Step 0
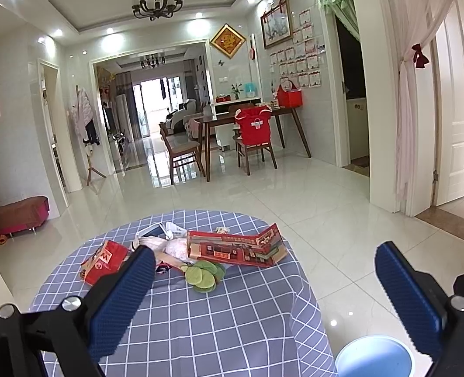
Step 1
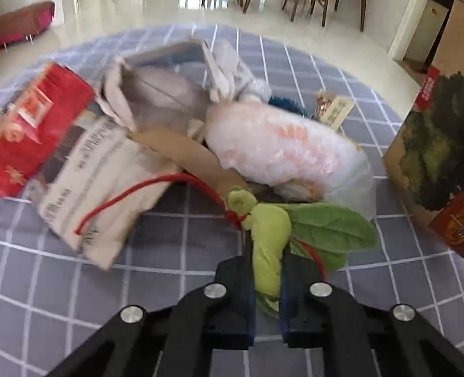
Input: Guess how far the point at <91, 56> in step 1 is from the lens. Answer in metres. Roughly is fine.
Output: 0.3 m
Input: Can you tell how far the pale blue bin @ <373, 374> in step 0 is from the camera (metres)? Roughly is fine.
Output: 0.7 m
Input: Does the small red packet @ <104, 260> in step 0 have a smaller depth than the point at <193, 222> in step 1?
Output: no
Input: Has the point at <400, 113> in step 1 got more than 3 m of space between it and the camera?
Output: no
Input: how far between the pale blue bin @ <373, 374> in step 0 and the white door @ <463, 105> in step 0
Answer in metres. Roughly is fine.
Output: 1.9 m
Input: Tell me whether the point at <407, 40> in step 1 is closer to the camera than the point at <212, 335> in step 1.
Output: no
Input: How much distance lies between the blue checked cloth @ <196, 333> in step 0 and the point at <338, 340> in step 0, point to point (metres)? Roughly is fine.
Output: 0.9 m
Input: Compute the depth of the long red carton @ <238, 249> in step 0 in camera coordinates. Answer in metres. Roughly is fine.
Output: 0.4 m
